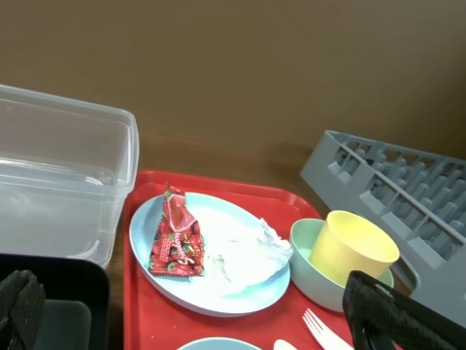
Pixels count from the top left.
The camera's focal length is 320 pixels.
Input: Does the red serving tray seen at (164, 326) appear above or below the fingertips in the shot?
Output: Below
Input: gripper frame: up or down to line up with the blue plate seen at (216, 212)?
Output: down
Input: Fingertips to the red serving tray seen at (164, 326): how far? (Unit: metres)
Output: 0.203
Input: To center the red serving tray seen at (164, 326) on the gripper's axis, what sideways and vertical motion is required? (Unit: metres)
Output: 0.025 left and 0.164 down
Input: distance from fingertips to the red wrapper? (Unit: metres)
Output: 0.246
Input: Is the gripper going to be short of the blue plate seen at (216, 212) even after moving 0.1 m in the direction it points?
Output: Yes
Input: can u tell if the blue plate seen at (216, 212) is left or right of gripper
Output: right
